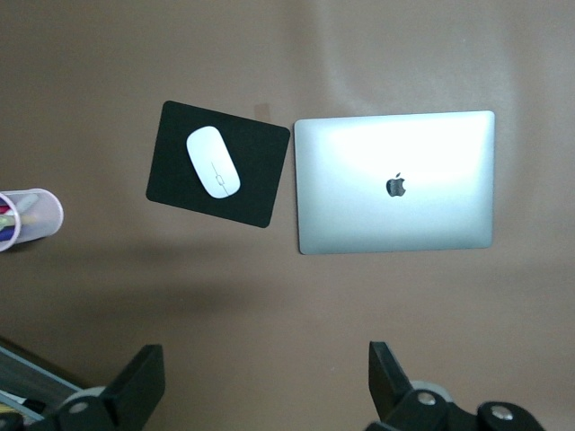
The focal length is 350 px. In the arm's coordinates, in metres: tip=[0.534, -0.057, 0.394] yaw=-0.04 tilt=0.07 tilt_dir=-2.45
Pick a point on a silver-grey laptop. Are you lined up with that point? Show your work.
Silver-grey laptop: pixel (390, 183)
Going straight down, the gripper lands at: (296, 224)
Error right in the picture ≈ 0.146 m
Error up in the picture ≈ 0.065 m
Picture right, in the arm's axes = (cos(yaw), sin(yaw)) = (cos(-0.04), sin(-0.04)) = (0.999, -0.040)
Picture up, in the arm's axes = (-sin(yaw), cos(yaw)) = (0.040, 0.999)
Move = error right · picture right + error up · picture up = 0.146 · (0.999, -0.040) + 0.065 · (0.040, 0.999) = (0.148, 0.059) m
Goal = tip + move = (0.534, -0.057) + (0.148, 0.059) = (0.682, 0.002) m
Length of the move = √(0.148² + 0.059²) = 0.159 m
Lined up (within 0.02 m)? 0.159 ≥ 0.02, so no
